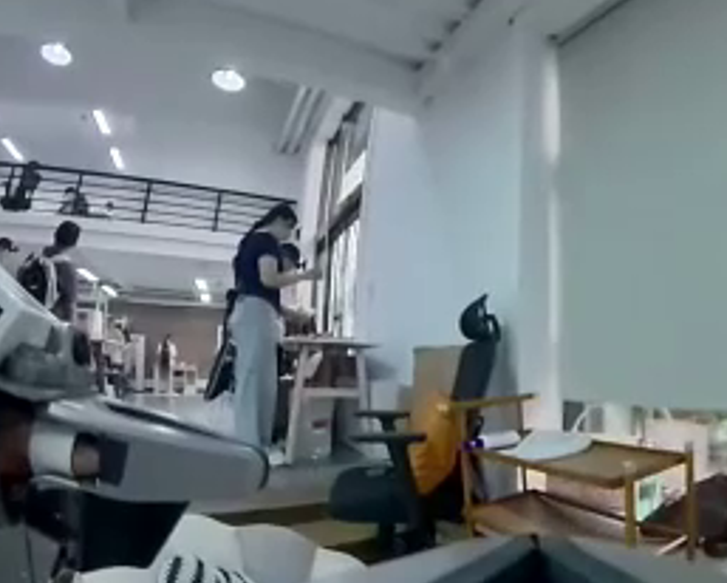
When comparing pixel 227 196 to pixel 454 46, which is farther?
pixel 227 196

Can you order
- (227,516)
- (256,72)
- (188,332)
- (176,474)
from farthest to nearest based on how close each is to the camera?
(188,332), (256,72), (227,516), (176,474)

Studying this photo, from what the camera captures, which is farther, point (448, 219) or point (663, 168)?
point (448, 219)

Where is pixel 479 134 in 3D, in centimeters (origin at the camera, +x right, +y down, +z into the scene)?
(59.5, -88.6, 227.6)

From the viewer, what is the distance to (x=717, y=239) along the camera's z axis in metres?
1.052

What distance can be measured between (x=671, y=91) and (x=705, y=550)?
164.5cm

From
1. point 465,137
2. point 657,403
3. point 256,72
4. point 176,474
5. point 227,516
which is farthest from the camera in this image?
point 256,72

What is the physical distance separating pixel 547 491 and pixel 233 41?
306.3cm

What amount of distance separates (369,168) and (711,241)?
3.502 metres

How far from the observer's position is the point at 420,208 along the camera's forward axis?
2952mm

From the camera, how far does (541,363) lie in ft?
5.677

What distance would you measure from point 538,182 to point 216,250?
7.496 meters

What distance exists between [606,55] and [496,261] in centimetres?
114.0

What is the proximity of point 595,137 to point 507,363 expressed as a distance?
43.99 inches

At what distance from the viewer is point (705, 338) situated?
1056mm

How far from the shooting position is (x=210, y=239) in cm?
846.7

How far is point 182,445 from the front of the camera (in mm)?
193

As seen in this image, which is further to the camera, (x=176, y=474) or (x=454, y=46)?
(x=454, y=46)

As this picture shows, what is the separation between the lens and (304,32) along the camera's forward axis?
111.49 inches

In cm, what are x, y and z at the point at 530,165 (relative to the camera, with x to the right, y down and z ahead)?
(74.8, -61.4, 188.3)

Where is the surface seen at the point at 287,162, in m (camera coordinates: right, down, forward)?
(-1.571, -2.510, 8.836)

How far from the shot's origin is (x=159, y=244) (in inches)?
323.76

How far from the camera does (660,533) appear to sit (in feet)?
2.754
